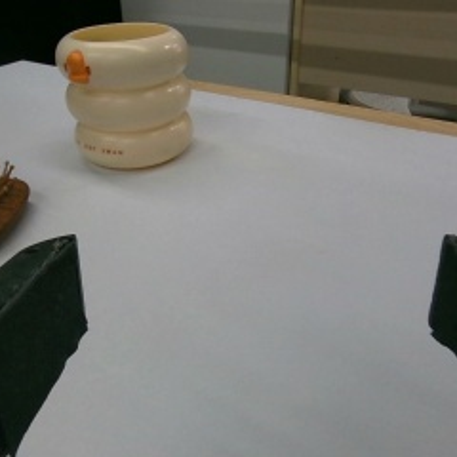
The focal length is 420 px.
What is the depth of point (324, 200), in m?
0.295
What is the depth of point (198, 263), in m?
0.244
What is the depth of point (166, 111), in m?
0.324
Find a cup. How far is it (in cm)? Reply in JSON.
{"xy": [120, 61], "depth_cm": 29.0}
